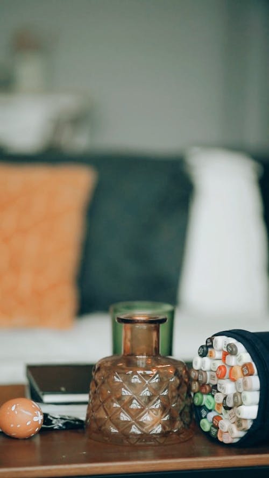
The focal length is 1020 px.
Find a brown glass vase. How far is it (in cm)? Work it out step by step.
Position in the image: (139, 390)
Opposite edges: (138, 444), (142, 314)
Span in pixels = √((142 − 138)² + (444 − 314)²) = 130 px
Real span ≈ 15.5 cm
Depth = focal length × real span ÷ span in pixels = 1020 × 15.5 ÷ 130 = 121.6 cm
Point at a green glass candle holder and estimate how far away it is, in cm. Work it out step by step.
Position in the image: (146, 309)
Opposite edges: (111, 318), (173, 326)
Span in pixels = √((173 − 111)² + (326 − 318)²) = 63 px
Real span ≈ 8.5 cm
Depth = focal length × real span ÷ span in pixels = 1020 × 8.5 ÷ 63 = 137.6 cm
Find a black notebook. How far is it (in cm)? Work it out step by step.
Position in the image: (59, 383)
Opposite edges: (28, 382), (89, 383)
Span in pixels = √((89 − 28)² + (383 − 382)²) = 61 px
Real span ≈ 8.2 cm
Depth = focal length × real span ÷ span in pixels = 1020 × 8.2 ÷ 61 = 137.1 cm
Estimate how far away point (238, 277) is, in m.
2.123
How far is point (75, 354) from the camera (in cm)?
181.3
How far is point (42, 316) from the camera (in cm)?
196.7
